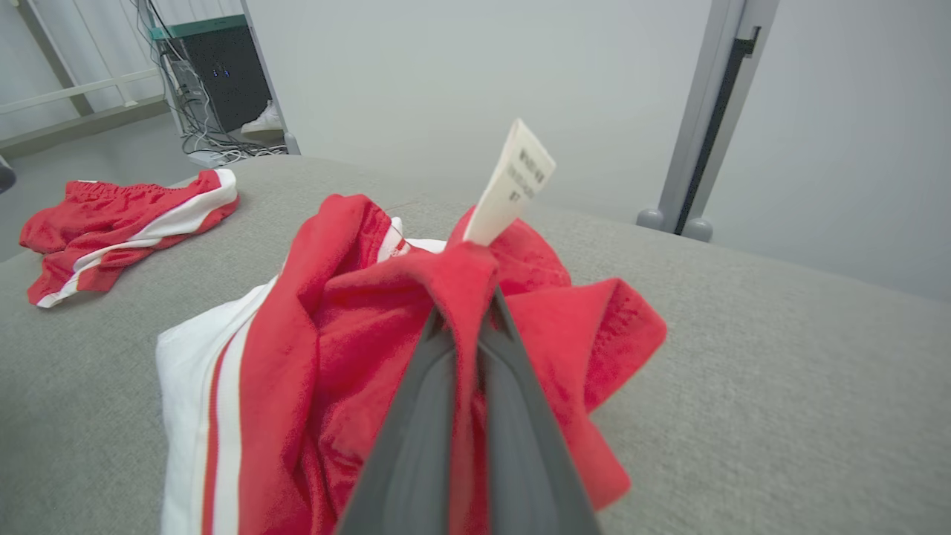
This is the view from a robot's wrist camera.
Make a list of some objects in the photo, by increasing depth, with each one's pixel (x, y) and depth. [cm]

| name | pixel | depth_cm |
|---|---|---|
| red shorts | [99, 230] | 31.5 |
| white partition panel | [425, 92] | 68.5 |

